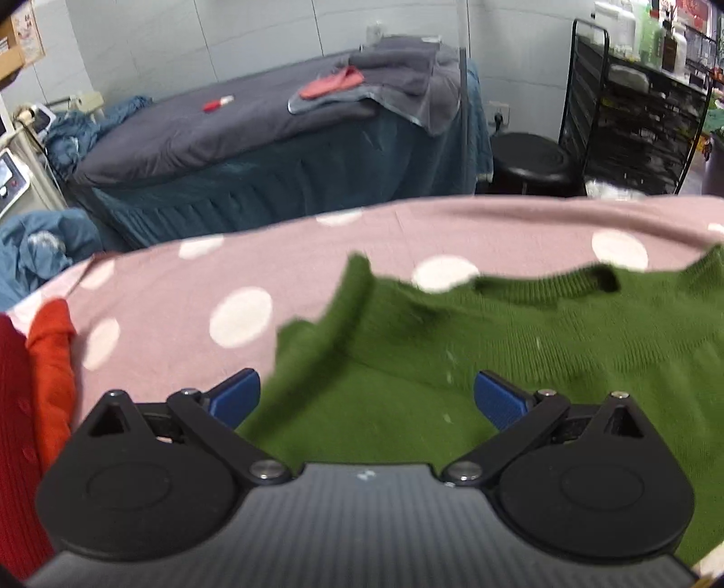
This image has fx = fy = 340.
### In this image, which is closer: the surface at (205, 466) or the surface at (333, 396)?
the surface at (205, 466)

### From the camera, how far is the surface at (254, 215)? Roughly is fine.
roughly 896 mm

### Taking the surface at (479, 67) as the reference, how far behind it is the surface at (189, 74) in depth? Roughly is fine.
roughly 277 mm

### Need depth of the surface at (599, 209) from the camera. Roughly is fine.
roughly 302 mm

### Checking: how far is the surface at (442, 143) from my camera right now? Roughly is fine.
roughly 661 mm

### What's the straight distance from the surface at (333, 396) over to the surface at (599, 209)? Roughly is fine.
roughly 342 mm

